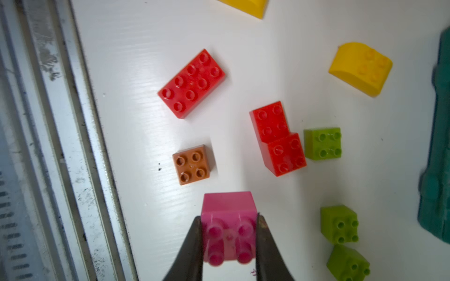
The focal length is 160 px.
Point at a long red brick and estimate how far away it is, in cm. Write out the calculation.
Position in the image: (192, 82)
Edges: (168, 107), (216, 62)
Size in pixels = √((216 − 168)² + (107 − 62)²) = 66 px
True size ≈ 6.3 cm
Distance from the camera = focal length × true size ÷ size in pixels = 160 × 6.3 ÷ 66 = 15.3 cm
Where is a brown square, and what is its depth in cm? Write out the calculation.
Position in the image: (192, 164)
Edges: (176, 169), (208, 161)
Size in pixels = √((208 − 176)² + (169 − 161)²) = 33 px
True size ≈ 3.3 cm
Distance from the camera = focal length × true size ÷ size in pixels = 160 × 3.3 ÷ 33 = 16.0 cm
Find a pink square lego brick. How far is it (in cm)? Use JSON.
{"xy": [227, 206], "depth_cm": 9.2}
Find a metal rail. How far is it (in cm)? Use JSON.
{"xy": [61, 145], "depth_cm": 16.6}
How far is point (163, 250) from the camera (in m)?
0.185
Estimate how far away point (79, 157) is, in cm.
16.8
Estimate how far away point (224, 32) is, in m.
0.171
